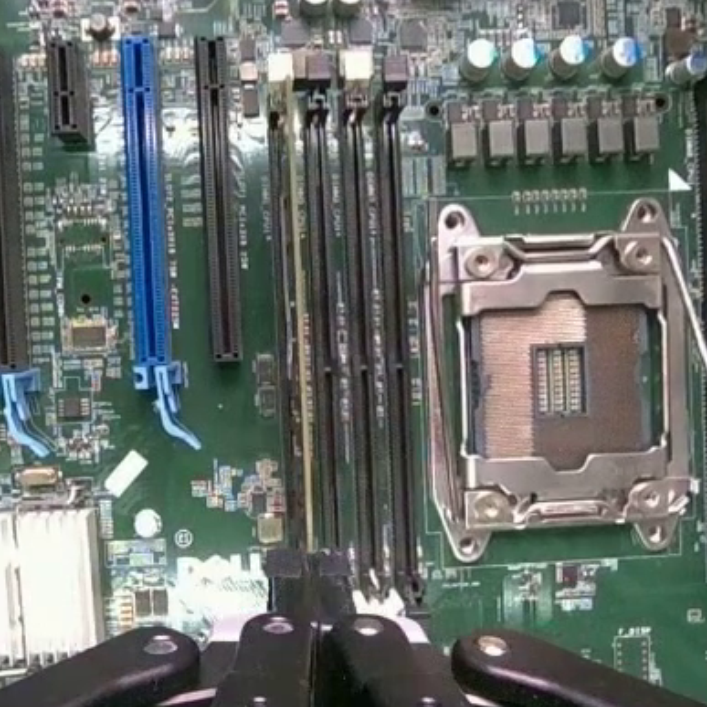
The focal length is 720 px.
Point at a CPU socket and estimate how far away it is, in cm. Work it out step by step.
Location: (556, 333)
Edge pixels: (551, 237), (565, 525)
Size in the image = √((565 − 551)² + (525 − 237)²) = 288 px
Real size ≈ 8.3 cm
Depth = focal length × real size / size in the image = 720 × 8.3 / 288 = 20.8 cm
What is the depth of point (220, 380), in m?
0.208
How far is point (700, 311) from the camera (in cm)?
21.1
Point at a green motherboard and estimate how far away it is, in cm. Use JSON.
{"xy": [306, 461], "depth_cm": 20.7}
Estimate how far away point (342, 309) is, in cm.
20.7
